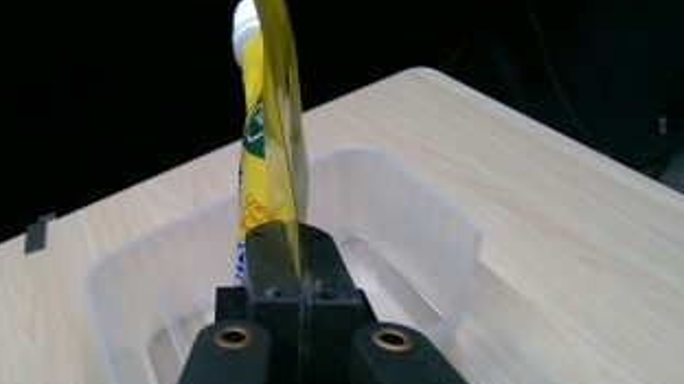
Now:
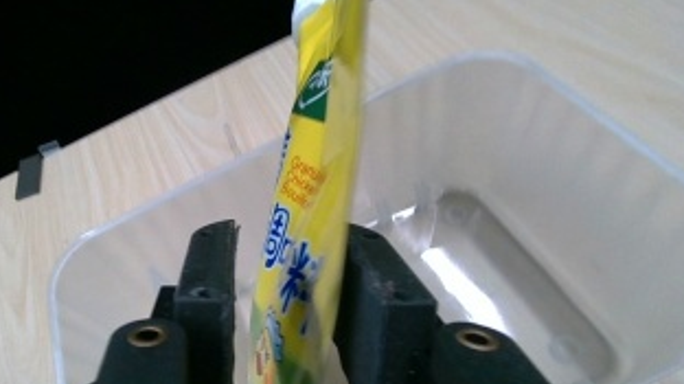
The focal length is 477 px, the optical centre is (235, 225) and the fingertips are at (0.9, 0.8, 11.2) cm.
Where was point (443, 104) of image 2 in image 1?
[336, 177]
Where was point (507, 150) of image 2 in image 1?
[376, 205]
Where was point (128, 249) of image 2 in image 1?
[135, 268]
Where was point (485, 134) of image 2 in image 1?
[363, 197]
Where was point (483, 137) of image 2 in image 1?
[362, 198]
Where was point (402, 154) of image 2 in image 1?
[314, 209]
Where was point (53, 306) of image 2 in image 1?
[87, 308]
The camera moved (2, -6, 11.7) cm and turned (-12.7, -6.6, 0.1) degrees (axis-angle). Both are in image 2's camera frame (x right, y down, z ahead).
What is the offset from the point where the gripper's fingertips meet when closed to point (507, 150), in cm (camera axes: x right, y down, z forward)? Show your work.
Same point in image 1: (376, 205)
Lens distortion: small
Corrected for the turn = (376, 205) rotated by (12.7, 6.6, -0.1) degrees = (445, 93)
Shift in x = 445 - 507 = -62 px
Pixels from centre = 445 - 235 = 210 px
Depth = (focal length · move right - pixels from centre · move ahead) / shift = (477 · 2 - 210 · 11.7) / (-62) = (954 - 2457) / (-62) = -1503 / (-62) = 24.2 cm
Right of the camera = (x - centre x) · depth / focal length = (507 - 235) · 24.2 / 477 = 13.8 cm
Down from the camera = (y - centre y) · depth / focal length = (150 - 225) · 24.2 / 477 = -3.8 cm
From the fingertips = (right, down, depth) - fingertips = (13.8, -3.8, 24.2) - (0.9, 0.8, 11.2) = (12.9, -4.6, 13.0) cm
Between the fingers? no
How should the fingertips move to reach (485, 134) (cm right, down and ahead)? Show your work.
Same point in image 1: (363, 197)
Lens distortion: small
Corrected for the turn = (363, 197) rotated by (12.7, 6.6, -0.1) degrees = (431, 84)
Shift in x = 431 - 485 = -54 px
Pixels from centre = 431 - 235 = 196 px
Depth = (focal length · move right - pixels from centre · move ahead) / shift = (477 · 2 - 196 · 11.7) / (-54) = (954 - 2293.2) / (-54) = -1339.2 / (-54) = 24.8 cm
Right of the camera = (x - centre x) · depth / focal length = (485 - 235) · 24.8 / 477 = 13.0 cm
Down from the camera = (y - centre y) · depth / focal length = (134 - 225) · 24.8 / 477 = -4.7 cm
From the fingertips = (right, down, depth) - fingertips = (13.0, -4.7, 24.8) - (0.9, 0.8, 11.2) = (12.1, -5.5, 13.6) cm
Between the fingers? no
